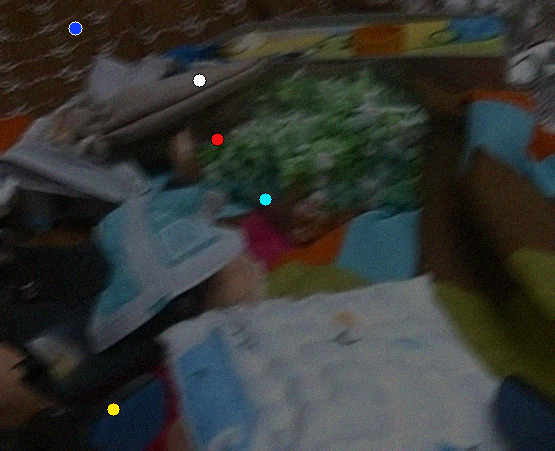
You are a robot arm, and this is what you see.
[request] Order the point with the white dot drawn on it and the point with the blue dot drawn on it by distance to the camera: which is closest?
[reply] The point with the white dot drawn on it
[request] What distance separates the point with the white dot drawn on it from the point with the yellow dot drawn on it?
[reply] Approx. 0.194m
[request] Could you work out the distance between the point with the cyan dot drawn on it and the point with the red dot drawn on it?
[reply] Approx. 0.041m
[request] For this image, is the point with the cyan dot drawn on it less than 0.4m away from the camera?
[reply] Yes
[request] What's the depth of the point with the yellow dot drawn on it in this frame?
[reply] Approx. 0.099m
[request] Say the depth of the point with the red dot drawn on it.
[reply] Approx. 0.249m
